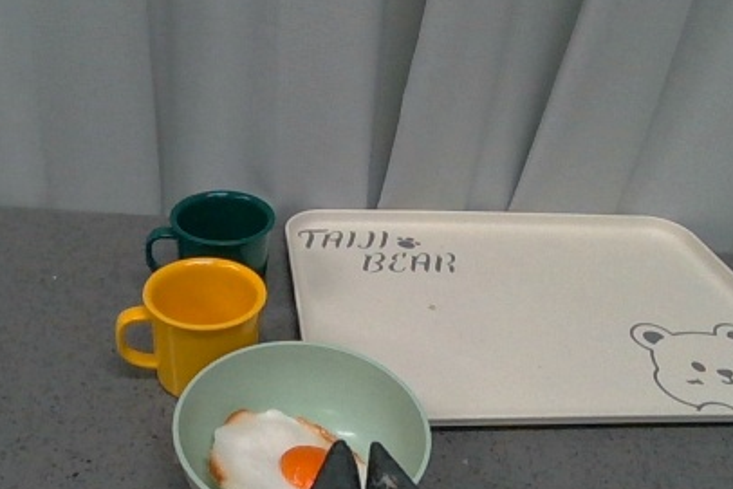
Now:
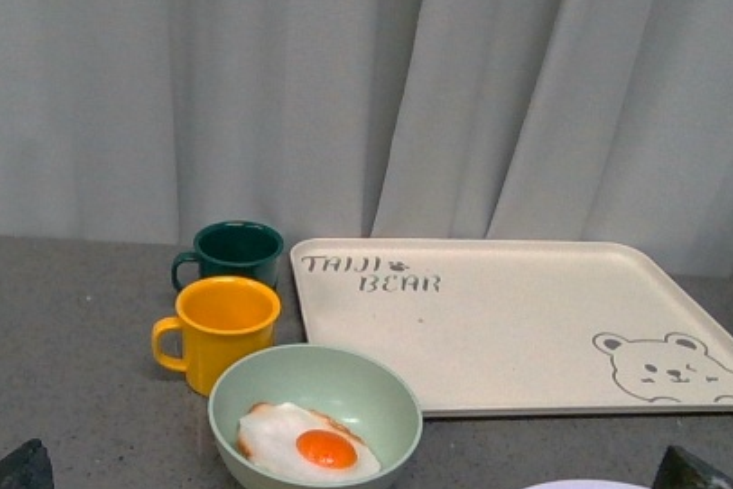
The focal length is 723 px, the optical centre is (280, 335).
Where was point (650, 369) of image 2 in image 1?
[698, 367]
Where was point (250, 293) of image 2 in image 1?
[231, 279]
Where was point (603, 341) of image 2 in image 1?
[643, 334]
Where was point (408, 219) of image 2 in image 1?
[421, 187]
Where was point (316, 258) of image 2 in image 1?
[315, 233]
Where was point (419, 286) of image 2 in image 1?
[431, 265]
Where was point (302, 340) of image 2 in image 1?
[293, 330]
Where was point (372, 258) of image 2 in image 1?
[379, 233]
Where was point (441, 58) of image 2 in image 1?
[462, 0]
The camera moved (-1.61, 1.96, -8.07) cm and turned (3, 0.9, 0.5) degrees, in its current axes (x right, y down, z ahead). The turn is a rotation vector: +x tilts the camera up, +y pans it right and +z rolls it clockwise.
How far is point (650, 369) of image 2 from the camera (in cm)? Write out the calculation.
Match in image 1: (698, 367)
Lens distortion: small
Without the rotation = (698, 367) rotated by (-3, -0.9, -0.5) degrees = (685, 401)
Parallax in x = 685 - 650 = 35 px
Pixels from centre = 685 - 280 = 405 px
Depth = (focal length × move right - pixels from centre × move ahead) / parallax = (723 × (-1.61) - 405 × (-8.07)) / 35 = (-1164.03 - (-3268.35)) / 35 = 2104.32 / 35 = 60.1 cm
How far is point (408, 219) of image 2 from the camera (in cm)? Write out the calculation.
Match in image 1: (421, 187)
Lens distortion: small
Without the rotation = (421, 187) rotated by (-3, -0.9, -0.5) degrees = (407, 225)
Parallax in y = 225 - 219 = 6 px, too small to triangulate
Depth by eye ≈ 74.7 cm
